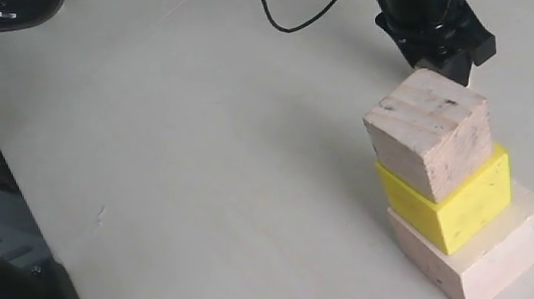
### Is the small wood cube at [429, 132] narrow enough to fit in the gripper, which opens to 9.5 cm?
Yes.

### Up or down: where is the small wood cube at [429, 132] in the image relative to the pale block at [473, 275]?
Up.

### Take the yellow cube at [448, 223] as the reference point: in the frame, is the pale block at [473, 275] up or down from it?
Down.

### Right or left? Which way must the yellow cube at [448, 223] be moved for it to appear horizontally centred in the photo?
Left.

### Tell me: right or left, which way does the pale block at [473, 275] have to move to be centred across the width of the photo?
Left.

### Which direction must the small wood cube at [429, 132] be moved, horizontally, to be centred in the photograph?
Left.

